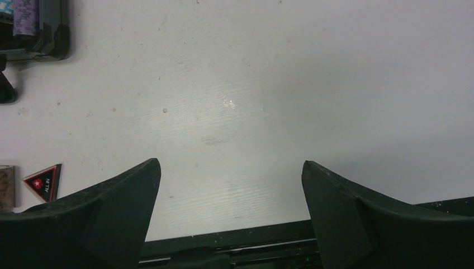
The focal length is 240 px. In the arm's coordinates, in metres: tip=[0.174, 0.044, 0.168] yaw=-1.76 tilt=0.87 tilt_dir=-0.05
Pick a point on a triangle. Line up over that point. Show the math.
Triangle: at (42, 182)
Where the gripper would land: (252, 146)
Gap right in the picture ≈ -0.316 m
Gap up in the picture ≈ -0.058 m
Picture right, in the arm's axes = (cos(yaw), sin(yaw)) = (cos(-1.76), sin(-1.76)) = (-0.188, -0.982)
Picture up, in the arm's axes = (-sin(yaw), cos(yaw)) = (0.982, -0.188)
Move = gap right × picture right + gap up × picture up = -0.316 × (-0.188, -0.982) + (-0.058) × (0.982, -0.188) = (0.002, 0.321) m
Goal = tip + move = (0.174, 0.044) + (0.002, 0.321) = (0.176, 0.365) m
Length of the move = √(0.002² + 0.321²) = 0.321 m
Already lined up (within 0.02 m)? 0.321 ≥ 0.02, so no
